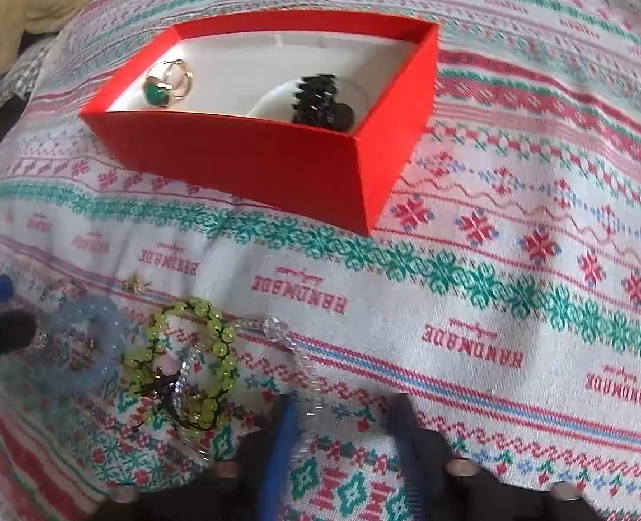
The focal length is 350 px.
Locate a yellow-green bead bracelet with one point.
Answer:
(187, 359)

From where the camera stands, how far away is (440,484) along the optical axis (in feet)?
0.211

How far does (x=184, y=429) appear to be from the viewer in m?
0.120

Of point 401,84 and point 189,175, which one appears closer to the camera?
point 401,84

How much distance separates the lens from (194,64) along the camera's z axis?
0.582ft

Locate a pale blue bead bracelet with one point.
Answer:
(85, 336)

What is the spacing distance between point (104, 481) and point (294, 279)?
0.408ft

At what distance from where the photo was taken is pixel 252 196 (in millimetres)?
159

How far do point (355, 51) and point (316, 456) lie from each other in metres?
0.176

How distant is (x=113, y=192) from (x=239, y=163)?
0.116 meters

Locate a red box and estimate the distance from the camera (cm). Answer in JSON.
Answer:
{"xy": [253, 158], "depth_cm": 12.7}

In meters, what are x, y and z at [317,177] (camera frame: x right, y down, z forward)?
(-0.001, -0.030, 0.121)

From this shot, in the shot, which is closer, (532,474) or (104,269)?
(532,474)

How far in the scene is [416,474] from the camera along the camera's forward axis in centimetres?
7.1

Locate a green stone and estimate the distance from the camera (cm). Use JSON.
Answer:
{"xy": [157, 93], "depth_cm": 15.2}

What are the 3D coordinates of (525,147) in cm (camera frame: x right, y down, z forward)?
(10.0, -6.2, 14.6)

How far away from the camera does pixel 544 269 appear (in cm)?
11.8

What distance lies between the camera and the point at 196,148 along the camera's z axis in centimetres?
13.9

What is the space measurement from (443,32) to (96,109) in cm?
22.7

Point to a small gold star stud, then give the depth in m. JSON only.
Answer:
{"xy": [134, 283], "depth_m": 0.157}

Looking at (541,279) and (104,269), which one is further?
(104,269)

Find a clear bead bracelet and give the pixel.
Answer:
(303, 359)

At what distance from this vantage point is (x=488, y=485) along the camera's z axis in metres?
0.059
